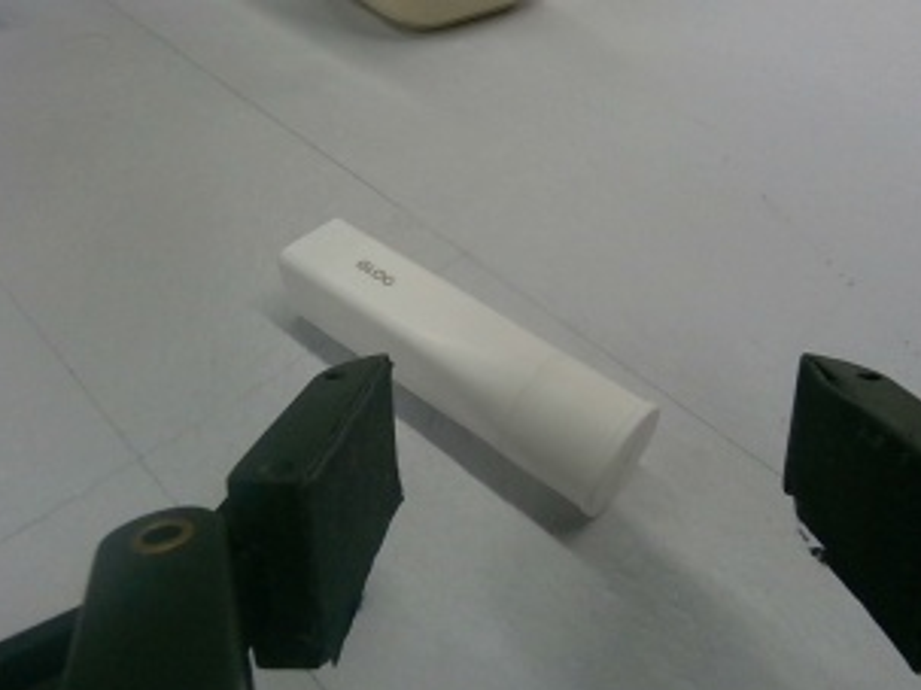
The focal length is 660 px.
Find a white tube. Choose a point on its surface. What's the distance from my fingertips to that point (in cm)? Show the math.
Where the fingertips would meet: pixel (586, 402), depth ≈ 11.2 cm
White tube: pixel (460, 357), depth ≈ 13.2 cm
Ahead = object depth - fingertip depth = 13.2 - 11.2 = 2.0 cm
Right of the fingertips ≈ -2.3 cm
Down from the fingertips ≈ -0.8 cm
Distance = sqrt(ahead^2 + right^2 + down^2) = sqrt(2.0^2 + (-2.3)^2 + (-0.8)^2) = 3.2 cm
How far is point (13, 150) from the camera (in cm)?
19.7
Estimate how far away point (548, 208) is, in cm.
19.8
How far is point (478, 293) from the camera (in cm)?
17.3
